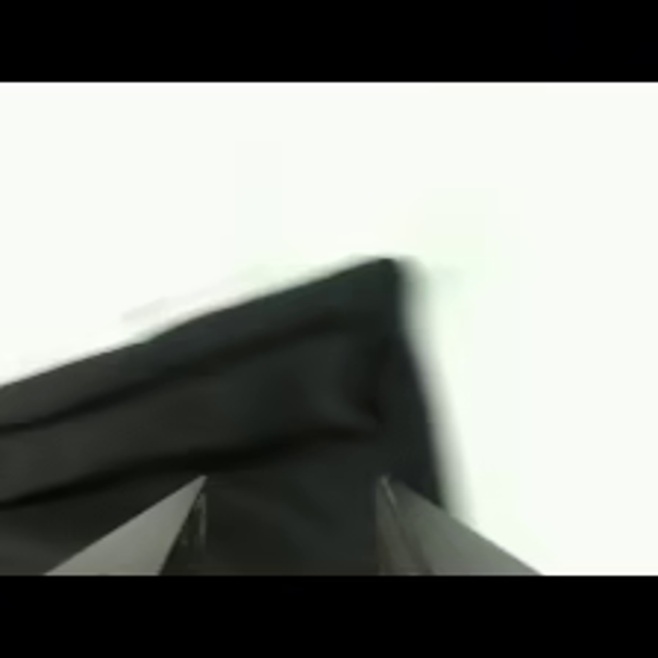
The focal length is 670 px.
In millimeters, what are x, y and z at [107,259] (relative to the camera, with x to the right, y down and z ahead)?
(-85, -50, 319)

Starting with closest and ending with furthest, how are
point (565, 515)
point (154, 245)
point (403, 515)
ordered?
1. point (403, 515)
2. point (565, 515)
3. point (154, 245)

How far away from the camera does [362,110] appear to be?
22.6 cm

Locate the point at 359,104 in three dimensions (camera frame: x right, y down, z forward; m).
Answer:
(0.025, -0.088, 0.226)

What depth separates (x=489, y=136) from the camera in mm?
205

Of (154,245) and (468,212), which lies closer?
(468,212)

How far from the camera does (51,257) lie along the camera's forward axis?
1.120ft

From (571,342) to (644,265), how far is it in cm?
3.0

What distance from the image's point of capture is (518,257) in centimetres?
20.9

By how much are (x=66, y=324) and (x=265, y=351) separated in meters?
0.13

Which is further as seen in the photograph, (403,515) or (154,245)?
(154,245)

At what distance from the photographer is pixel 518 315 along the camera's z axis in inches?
8.41

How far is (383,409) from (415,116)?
0.340ft

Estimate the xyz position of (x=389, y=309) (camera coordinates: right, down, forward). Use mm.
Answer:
(37, -20, 239)

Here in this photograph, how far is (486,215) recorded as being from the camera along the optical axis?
21.1 centimetres

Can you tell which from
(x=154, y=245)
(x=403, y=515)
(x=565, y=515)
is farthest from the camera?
(x=154, y=245)

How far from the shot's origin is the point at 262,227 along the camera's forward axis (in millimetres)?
262

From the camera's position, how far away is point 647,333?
0.19 m

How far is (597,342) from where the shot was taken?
20.1 cm

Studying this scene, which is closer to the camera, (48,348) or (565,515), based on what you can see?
(565,515)

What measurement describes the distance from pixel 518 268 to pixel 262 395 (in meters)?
0.11

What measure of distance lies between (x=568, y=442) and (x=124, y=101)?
0.727 feet

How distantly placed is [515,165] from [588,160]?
0.02 meters
